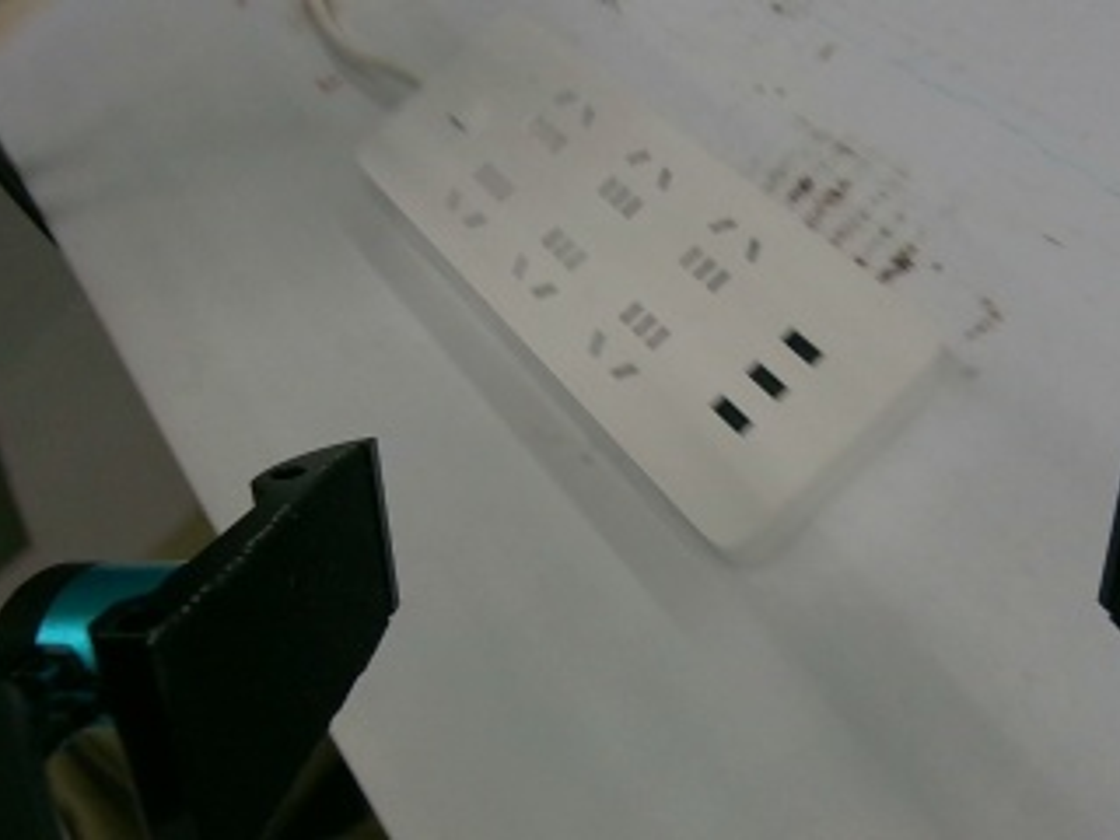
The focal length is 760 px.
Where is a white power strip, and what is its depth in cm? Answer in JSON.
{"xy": [733, 351], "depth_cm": 21.9}
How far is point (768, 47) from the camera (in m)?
0.294
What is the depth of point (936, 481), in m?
0.224
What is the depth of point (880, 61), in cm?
28.0
